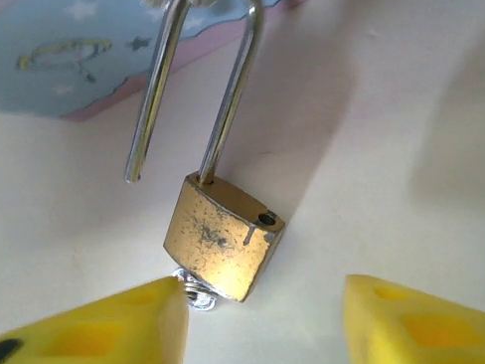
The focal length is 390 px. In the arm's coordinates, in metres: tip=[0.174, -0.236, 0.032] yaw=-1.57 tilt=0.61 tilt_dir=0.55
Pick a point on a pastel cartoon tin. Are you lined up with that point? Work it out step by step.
Pastel cartoon tin: at (49, 41)
Going straight down, the gripper lands at: (290, 273)
Error right in the picture ~ -0.045 m
Error up in the picture ~ 0.062 m
Picture right, in the arm's axes = (cos(yaw), sin(yaw)) = (cos(-1.57), sin(-1.57)) = (0.001, -1.000)
Picture up, in the arm's axes = (-sin(yaw), cos(yaw)) = (1.000, 0.001)
Move = error right * picture right + error up * picture up = -0.045 * (0.001, -1.000) + 0.062 * (1.000, 0.001) = (0.062, 0.045) m
Target = tip + move = (0.174, -0.236) + (0.062, 0.045) = (0.236, -0.191) m
Distance to move = sqrt(0.062**2 + 0.045**2) = 0.077 m
Lined up (within 0.02 m)? 0.077 >= 0.02, so no
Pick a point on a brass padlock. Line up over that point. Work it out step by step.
Brass padlock: at (223, 246)
Going straight down, the gripper lands at: (290, 273)
Error right in the picture ~ -0.014 m
Error up in the picture ~ 0.010 m
Picture right, in the arm's axes = (cos(yaw), sin(yaw)) = (cos(-1.57), sin(-1.57)) = (0.001, -1.000)
Picture up, in the arm's axes = (-sin(yaw), cos(yaw)) = (1.000, 0.001)
Move = error right * picture right + error up * picture up = -0.014 * (0.001, -1.000) + 0.010 * (1.000, 0.001) = (0.010, 0.014) m
Target = tip + move = (0.174, -0.236) + (0.010, 0.014) = (0.184, -0.222) m
Distance to move = sqrt(0.010**2 + 0.014**2) = 0.017 m
Already lined up (within 0.02 m)? 0.017 < 0.02, so yes
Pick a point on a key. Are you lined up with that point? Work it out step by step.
Key: at (196, 296)
Going straight down, the gripper lands at: (290, 273)
Error right in the picture ~ -0.031 m
Error up in the picture ~ -0.010 m
Picture right, in the arm's axes = (cos(yaw), sin(yaw)) = (cos(-1.57), sin(-1.57)) = (0.001, -1.000)
Picture up, in the arm's axes = (-sin(yaw), cos(yaw)) = (1.000, 0.001)
Move = error right * picture right + error up * picture up = -0.031 * (0.001, -1.000) + (-0.010) * (1.000, 0.001) = (-0.010, 0.031) m
Target = tip + move = (0.174, -0.236) + (-0.010, 0.031) = (0.164, -0.205) m
Distance to move = sqrt((-0.010)**2 + 0.031**2) = 0.033 m
Lined up (within 0.02 m)? 0.033 >= 0.02, so no
